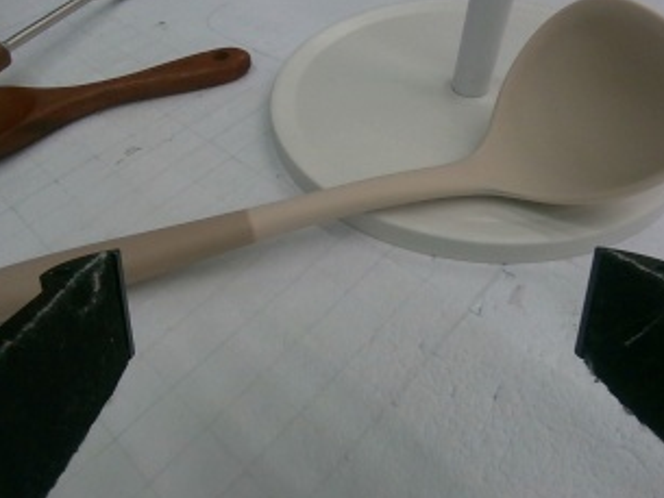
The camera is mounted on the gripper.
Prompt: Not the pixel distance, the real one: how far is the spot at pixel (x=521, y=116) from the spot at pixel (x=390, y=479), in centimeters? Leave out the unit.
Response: 15.6

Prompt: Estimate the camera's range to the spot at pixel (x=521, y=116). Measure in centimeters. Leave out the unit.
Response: 20.8

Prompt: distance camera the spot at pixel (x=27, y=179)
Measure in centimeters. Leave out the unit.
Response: 23.5

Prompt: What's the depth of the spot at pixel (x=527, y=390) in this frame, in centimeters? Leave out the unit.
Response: 16.1

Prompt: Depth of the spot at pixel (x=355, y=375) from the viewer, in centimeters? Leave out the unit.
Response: 16.6

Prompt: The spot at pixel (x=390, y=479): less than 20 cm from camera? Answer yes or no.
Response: Yes.

